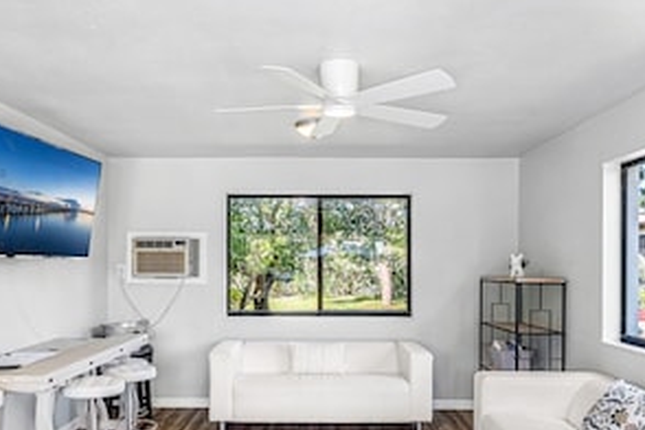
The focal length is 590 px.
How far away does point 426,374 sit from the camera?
4.69m

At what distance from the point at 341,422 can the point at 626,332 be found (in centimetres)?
224

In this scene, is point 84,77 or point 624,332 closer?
point 84,77

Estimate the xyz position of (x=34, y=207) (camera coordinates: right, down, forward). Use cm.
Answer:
(-173, -4, 351)

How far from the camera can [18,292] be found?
3.92m

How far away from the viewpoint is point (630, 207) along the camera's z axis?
12.6 feet

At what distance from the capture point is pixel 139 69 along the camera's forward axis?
308 cm

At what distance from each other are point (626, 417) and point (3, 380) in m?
3.13

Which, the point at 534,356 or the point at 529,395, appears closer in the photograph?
the point at 529,395

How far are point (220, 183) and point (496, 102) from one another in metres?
2.82

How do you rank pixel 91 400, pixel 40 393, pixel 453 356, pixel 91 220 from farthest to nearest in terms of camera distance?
pixel 453 356, pixel 91 220, pixel 91 400, pixel 40 393

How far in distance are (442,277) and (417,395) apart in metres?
1.30

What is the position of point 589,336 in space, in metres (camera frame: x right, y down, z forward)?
(1.87, 0.86, 4.09)

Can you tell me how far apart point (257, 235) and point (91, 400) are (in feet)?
8.19

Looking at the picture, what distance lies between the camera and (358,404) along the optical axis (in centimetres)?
464

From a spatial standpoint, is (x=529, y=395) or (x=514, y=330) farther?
(x=514, y=330)

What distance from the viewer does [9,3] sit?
2.30 meters

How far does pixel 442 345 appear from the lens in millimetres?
5500

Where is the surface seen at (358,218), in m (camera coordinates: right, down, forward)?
(0.34, 0.04, 5.63)

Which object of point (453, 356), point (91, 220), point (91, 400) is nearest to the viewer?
point (91, 400)

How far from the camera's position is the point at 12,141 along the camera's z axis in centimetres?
325

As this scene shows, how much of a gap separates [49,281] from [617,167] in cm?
409

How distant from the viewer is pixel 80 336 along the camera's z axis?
4.88 meters
